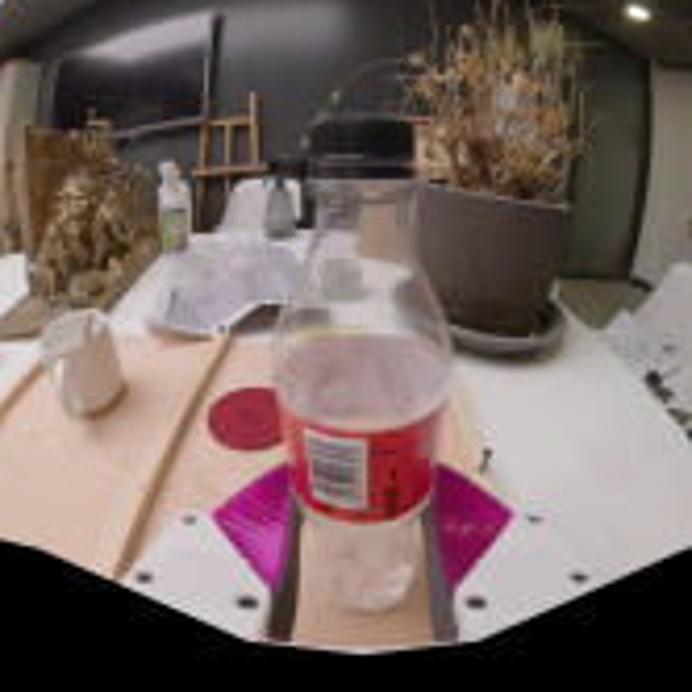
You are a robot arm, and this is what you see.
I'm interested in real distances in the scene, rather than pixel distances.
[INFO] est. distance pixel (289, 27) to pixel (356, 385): 104.8 inches.
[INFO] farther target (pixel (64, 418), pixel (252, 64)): Pixel (252, 64).
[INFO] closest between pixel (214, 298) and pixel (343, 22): Pixel (214, 298).
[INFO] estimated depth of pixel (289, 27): 65.8 inches.
